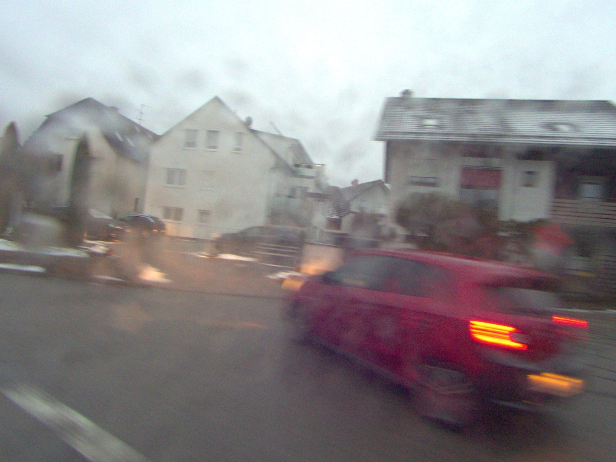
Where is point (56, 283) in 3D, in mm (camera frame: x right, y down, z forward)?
(-5242, 1064, 7978)

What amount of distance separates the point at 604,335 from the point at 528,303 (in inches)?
270

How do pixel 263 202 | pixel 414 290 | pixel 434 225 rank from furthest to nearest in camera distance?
pixel 263 202
pixel 434 225
pixel 414 290

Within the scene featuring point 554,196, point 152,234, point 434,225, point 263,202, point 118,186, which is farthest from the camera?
point 118,186

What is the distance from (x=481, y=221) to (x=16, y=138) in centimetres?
1750

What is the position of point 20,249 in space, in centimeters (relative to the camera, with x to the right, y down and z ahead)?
(-787, 50, 1051)

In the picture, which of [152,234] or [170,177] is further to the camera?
[170,177]

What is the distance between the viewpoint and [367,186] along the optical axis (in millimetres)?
72050

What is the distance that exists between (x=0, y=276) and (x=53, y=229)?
6.54 metres

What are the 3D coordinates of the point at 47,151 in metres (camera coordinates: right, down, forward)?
(-20.66, -6.02, 30.59)

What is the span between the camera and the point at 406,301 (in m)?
3.70

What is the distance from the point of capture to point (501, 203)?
58.5 ft

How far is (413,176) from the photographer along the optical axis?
62.9 feet

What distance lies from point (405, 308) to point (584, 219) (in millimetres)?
17806

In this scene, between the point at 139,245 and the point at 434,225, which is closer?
the point at 434,225

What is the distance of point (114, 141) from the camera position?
31776mm

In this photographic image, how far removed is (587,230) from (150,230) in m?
25.5

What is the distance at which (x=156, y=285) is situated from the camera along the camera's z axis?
8.86m

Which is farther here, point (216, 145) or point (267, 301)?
point (216, 145)

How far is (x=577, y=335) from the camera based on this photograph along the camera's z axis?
3395mm

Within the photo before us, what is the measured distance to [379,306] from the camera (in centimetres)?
400

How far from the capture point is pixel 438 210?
41.7ft

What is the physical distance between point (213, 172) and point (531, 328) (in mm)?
28016
